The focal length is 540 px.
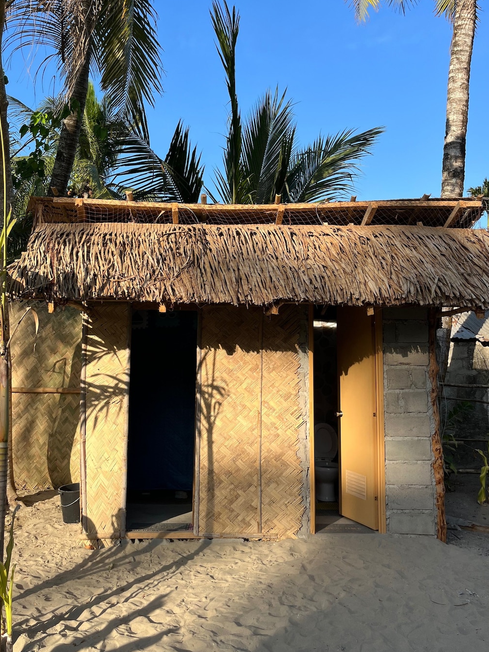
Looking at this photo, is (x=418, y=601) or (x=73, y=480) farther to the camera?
(x=73, y=480)

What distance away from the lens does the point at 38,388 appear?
573cm

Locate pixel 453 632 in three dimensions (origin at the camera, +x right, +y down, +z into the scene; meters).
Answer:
(1.21, 1.77, 3.21)

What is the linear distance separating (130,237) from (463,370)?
618cm

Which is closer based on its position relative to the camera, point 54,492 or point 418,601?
point 418,601

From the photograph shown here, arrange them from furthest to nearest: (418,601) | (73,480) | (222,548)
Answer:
(73,480) → (222,548) → (418,601)

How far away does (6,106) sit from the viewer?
3.31 m

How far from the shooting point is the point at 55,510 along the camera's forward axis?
509cm

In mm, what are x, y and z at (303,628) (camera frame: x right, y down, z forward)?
(341, 1763, 3204)

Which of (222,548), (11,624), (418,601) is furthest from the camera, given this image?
(222,548)

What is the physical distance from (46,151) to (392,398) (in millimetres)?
3927

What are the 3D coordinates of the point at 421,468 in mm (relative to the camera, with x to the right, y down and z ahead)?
(1468, 1181, 4549)

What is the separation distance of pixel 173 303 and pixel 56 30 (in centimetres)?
350

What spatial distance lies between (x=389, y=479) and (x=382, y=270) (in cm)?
174

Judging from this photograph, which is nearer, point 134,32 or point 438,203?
point 438,203

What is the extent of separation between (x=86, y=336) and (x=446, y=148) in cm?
459

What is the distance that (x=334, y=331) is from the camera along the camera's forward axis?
22.2 feet

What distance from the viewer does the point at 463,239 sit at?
4699 millimetres

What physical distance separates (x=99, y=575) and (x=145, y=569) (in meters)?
0.33

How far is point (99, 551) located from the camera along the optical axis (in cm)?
430

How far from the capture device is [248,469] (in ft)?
14.8

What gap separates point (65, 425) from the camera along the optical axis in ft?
18.8

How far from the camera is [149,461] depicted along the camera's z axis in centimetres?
612
